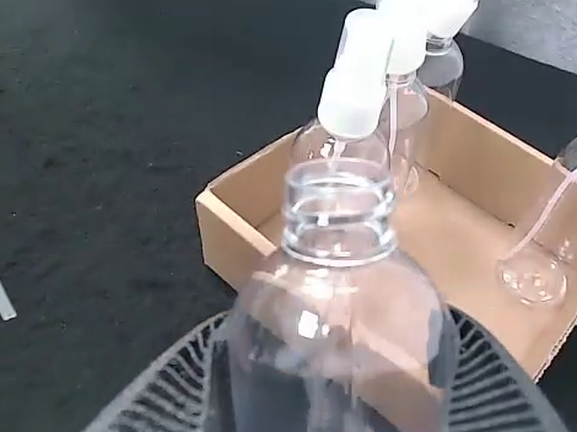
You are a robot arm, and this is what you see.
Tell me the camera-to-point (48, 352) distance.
25.1 cm
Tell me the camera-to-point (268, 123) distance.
35.0 cm
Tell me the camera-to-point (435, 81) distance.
26.1 cm
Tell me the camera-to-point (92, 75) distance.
37.1 cm
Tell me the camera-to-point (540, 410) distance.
8.8 cm
